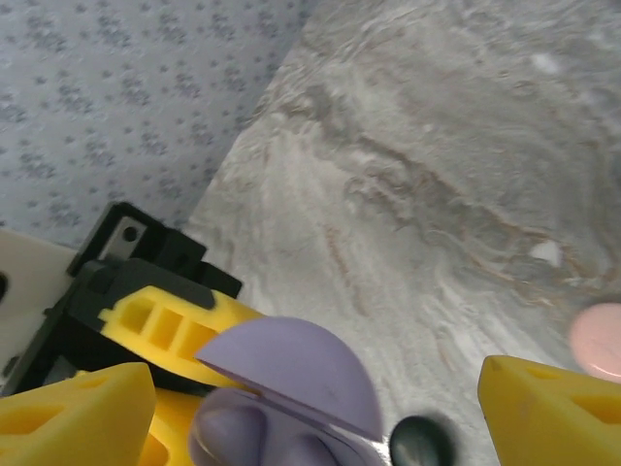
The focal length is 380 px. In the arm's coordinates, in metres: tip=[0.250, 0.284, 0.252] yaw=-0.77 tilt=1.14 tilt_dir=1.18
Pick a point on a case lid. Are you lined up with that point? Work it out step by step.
Case lid: pixel (291, 374)
Going straight down, the gripper lands at: (316, 376)
Error right in the picture ≈ 0.011 m, after correcting for the viewing angle (in raw pixels, the point is left of the landing spot)
Error up in the picture ≈ -0.004 m
Picture right, in the arm's axes = (cos(yaw), sin(yaw)) = (cos(-0.77), sin(-0.77)) = (0.718, -0.696)
Picture up, in the arm's axes = (-sin(yaw), cos(yaw)) = (0.696, 0.718)
Move = error right × picture right + error up × picture up = 0.011 × (0.718, -0.696) + (-0.004) × (0.696, 0.718) = (0.005, -0.011) m
Target = tip + move = (0.250, 0.284) + (0.005, -0.011) = (0.255, 0.273) m
Length of the move = √(0.005² + (-0.011)²) = 0.012 m
Lined up (within 0.02 m)? 0.012 < 0.02, so yes
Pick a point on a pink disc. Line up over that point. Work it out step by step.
Pink disc: pixel (597, 340)
Going straight down, the gripper lands at: (316, 376)
Error right in the picture ≈ 0.052 m
Error up in the picture ≈ 0.044 m
Picture right, in the arm's axes = (cos(yaw), sin(yaw)) = (cos(-0.77), sin(-0.77)) = (0.718, -0.696)
Picture up, in the arm's axes = (-sin(yaw), cos(yaw)) = (0.696, 0.718)
Move = error right × picture right + error up × picture up = 0.052 × (0.718, -0.696) + 0.044 × (0.696, 0.718) = (0.068, -0.005) m
Target = tip + move = (0.250, 0.284) + (0.068, -0.005) = (0.318, 0.279) m
Length of the move = √(0.068² + (-0.005)²) = 0.068 m
Already lined up (within 0.02 m)? 0.068 ≥ 0.02, so no
